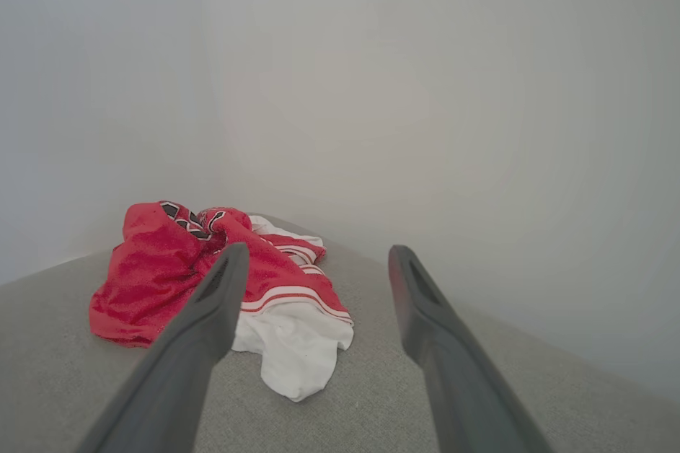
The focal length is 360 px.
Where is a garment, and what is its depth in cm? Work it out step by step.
Pixel: (171, 273)
Opposite edges: (111, 254), (353, 333)
Size in pixels = √((353 - 111)² + (333 - 254)²) = 255 px
True size ≈ 24.7 cm
Distance = focal length · true size / size in pixels = 360 · 24.7 / 255 = 34.9 cm
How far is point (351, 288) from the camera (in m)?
0.393
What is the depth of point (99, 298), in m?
0.345
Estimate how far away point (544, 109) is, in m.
0.382
